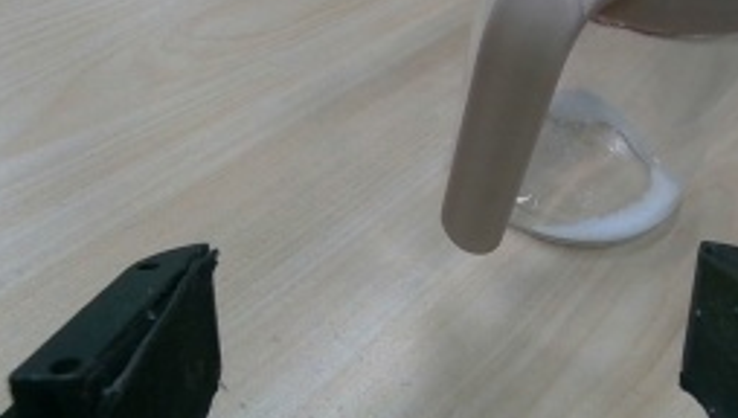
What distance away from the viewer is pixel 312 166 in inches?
8.42

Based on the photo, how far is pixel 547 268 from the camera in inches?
7.42

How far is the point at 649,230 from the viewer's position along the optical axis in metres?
0.200

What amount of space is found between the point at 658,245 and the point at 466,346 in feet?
0.252

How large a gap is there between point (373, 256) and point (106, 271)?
0.249ft

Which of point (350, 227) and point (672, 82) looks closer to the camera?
point (672, 82)

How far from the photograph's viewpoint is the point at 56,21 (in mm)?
265

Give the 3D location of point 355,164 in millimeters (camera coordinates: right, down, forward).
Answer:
(-4, -15, 216)

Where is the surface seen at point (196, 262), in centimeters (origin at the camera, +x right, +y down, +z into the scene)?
(-2.5, 0.8, 9.2)

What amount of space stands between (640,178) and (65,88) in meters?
0.199

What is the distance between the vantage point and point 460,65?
0.260 meters

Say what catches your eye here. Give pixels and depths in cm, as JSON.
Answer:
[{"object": "jar", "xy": [617, 71], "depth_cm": 15.1}]

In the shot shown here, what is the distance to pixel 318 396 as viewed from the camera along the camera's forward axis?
157mm

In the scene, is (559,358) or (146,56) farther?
(146,56)

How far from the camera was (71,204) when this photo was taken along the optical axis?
19.7cm

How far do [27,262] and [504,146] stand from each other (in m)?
0.136

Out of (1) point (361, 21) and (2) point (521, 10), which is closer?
(2) point (521, 10)

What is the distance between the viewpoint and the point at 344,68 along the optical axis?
25.4cm
